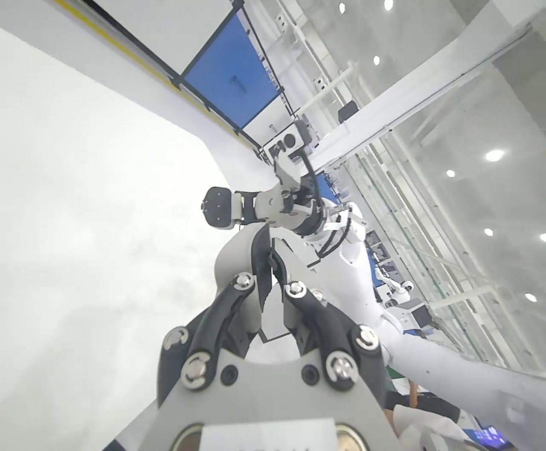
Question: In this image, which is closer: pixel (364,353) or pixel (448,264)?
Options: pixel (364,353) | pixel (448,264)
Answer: pixel (364,353)

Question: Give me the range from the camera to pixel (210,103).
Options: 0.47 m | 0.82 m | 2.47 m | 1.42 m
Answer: 2.47 m

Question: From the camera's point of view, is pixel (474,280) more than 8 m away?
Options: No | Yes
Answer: No

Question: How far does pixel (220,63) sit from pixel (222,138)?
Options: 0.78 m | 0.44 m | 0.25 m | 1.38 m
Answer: 0.78 m

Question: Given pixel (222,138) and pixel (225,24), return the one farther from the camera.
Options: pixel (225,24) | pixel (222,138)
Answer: pixel (222,138)

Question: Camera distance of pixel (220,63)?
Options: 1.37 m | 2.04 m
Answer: 2.04 m

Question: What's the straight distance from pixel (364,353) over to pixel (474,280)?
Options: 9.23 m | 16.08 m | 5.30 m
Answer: 5.30 m

